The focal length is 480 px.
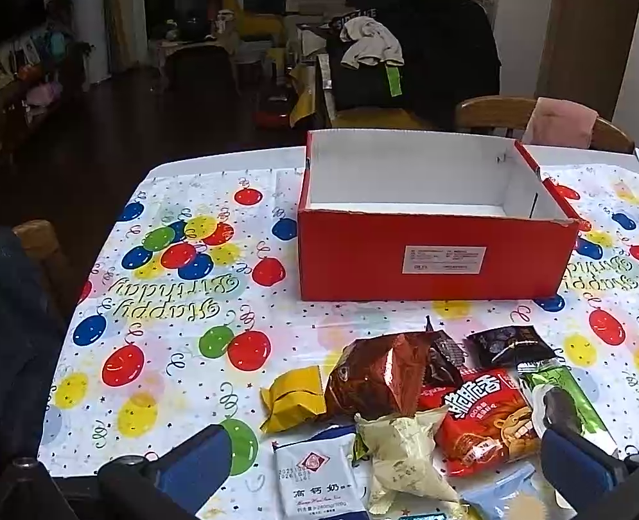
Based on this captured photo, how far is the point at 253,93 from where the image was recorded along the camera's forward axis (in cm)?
342.5

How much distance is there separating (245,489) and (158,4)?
5127 mm

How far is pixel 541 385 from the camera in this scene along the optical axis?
0.372m

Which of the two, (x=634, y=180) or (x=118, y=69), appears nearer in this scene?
(x=634, y=180)

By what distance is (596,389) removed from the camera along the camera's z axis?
38.9 centimetres

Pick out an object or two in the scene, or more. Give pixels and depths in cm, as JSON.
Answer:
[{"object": "green lolly wrapper", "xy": [569, 407], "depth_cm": 33.7}, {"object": "white milk-tablet packet", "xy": [319, 493], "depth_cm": 30.6}, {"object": "brown foil bag", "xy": [380, 378], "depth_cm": 34.3}, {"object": "open red box", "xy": [438, 265], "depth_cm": 46.7}, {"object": "balloon-print cloth", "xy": [168, 297], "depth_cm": 51.2}, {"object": "yellow packet", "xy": [293, 400], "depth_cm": 36.3}]

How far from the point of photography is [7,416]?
0.496 meters

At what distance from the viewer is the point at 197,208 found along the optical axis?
2.182 ft

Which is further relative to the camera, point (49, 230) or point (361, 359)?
point (49, 230)

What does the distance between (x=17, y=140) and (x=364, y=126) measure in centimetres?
236.2

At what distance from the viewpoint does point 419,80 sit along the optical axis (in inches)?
81.25

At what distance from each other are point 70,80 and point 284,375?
4.321 m

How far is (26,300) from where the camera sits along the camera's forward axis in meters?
0.598

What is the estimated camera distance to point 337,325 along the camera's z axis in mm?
470

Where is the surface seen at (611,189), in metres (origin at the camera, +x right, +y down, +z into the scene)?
(0.496, -0.136, 0.717)

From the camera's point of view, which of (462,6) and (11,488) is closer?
(11,488)

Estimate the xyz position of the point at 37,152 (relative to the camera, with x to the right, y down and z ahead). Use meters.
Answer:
(-1.977, -0.790, 2.882)

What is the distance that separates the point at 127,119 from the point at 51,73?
1.032 metres
